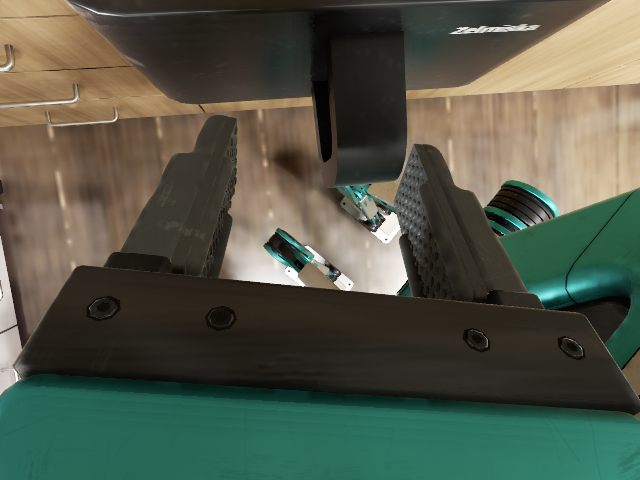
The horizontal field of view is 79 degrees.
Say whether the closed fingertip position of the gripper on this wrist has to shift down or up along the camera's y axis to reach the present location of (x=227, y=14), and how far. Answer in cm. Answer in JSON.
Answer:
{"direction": "up", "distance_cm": 6.1}

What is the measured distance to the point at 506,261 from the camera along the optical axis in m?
0.10

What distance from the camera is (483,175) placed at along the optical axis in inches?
51.26

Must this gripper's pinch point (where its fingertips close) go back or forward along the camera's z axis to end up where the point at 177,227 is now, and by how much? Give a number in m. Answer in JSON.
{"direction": "back", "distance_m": 0.061}

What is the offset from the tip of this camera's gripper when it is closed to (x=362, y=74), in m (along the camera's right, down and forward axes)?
(0.020, -0.050, 0.037)

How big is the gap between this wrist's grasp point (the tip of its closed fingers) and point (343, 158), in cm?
4.9

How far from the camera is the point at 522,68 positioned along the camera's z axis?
961 millimetres

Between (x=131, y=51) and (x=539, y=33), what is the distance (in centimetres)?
21.1

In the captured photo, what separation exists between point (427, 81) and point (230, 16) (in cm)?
17.3

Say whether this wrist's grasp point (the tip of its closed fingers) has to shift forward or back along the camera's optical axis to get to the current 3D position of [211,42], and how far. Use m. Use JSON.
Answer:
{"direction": "forward", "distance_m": 0.030}

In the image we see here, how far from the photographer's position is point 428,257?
0.391ft

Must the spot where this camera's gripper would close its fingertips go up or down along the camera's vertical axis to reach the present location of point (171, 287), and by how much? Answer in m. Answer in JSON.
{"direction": "down", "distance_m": 0.038}

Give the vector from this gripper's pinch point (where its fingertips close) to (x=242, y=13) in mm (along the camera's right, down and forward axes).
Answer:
(-32, -61, 5)

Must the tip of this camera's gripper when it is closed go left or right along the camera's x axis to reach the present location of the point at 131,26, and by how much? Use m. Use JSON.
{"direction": "left", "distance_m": 0.077}

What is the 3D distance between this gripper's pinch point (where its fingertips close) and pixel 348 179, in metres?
0.06

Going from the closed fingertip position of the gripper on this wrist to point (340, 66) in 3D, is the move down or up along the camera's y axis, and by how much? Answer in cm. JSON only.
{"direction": "up", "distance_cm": 5.3}

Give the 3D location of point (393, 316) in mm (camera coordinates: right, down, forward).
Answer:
(13, 13, 67)

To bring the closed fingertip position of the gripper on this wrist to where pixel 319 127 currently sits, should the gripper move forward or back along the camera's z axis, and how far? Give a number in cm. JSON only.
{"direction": "forward", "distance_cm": 10.5}

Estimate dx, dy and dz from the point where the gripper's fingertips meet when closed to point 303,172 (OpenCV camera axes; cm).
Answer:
(-5.3, -18.5, 107.9)

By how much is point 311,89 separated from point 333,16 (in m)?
0.11
